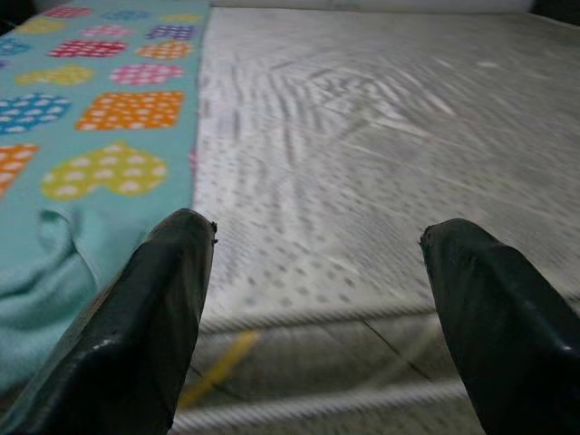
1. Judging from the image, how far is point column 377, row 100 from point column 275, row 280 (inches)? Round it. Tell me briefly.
Straight line: 18 inches.
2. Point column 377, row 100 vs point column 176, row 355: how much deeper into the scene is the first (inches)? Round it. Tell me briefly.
It's 23 inches deeper.
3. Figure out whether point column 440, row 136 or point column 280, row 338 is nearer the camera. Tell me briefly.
point column 280, row 338
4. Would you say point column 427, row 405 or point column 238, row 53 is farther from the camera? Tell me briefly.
Probably point column 238, row 53.
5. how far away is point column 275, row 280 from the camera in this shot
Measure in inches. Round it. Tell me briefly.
The camera is 12 inches from point column 275, row 280.
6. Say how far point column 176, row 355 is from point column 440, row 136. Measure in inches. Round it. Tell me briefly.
About 22 inches apart.
